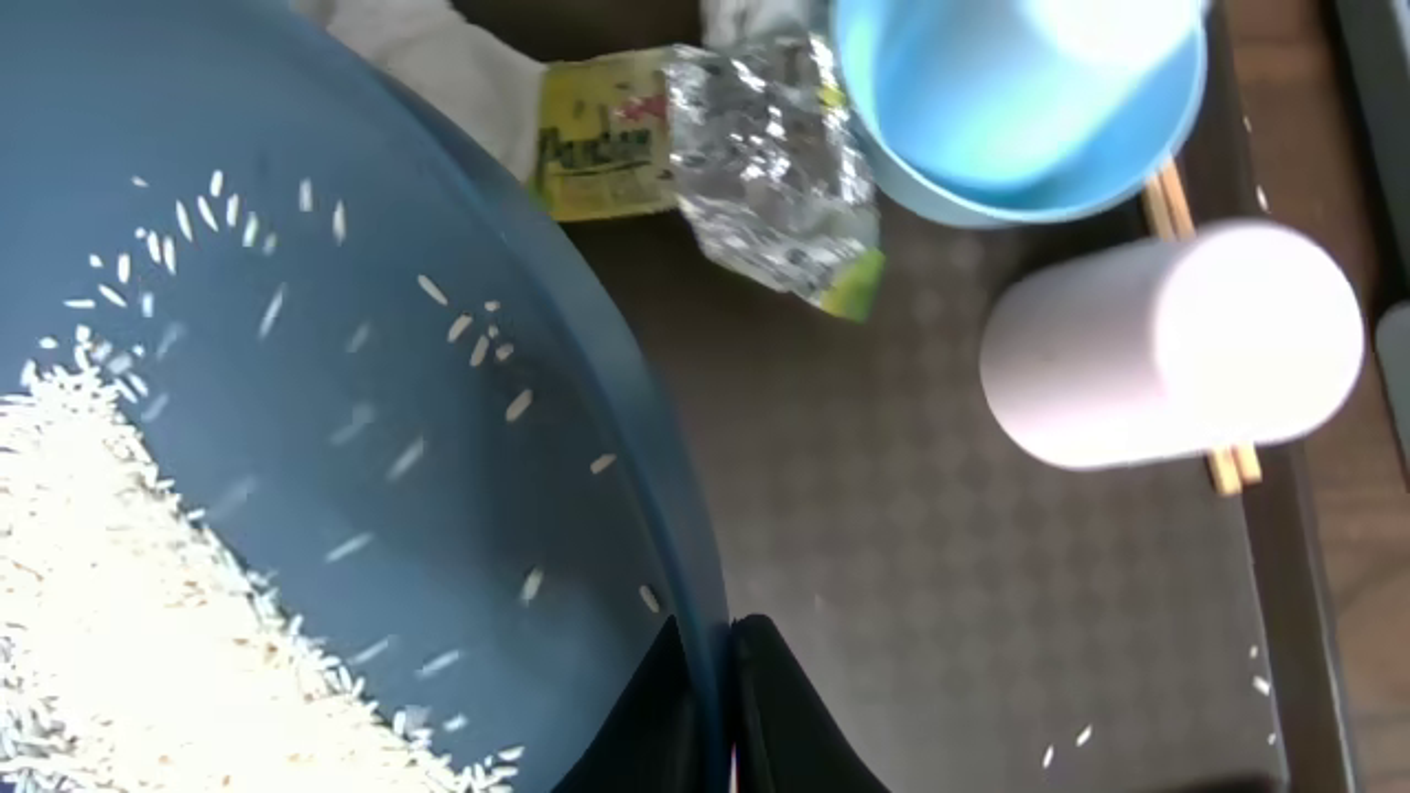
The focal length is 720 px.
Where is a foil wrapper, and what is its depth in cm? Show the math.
Position in the image: (776, 194)
Opposite edges: (676, 194), (868, 170)
Size in pixels = sqrt((868 - 676)^2 + (194 - 170)^2) = 193 px
Real size: about 6.2 cm
Depth = focal length * real size / size in pixels = 720 * 6.2 / 193 = 23.1 cm
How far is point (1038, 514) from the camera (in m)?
0.257
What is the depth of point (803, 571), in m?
0.250
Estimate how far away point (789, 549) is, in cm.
25.0
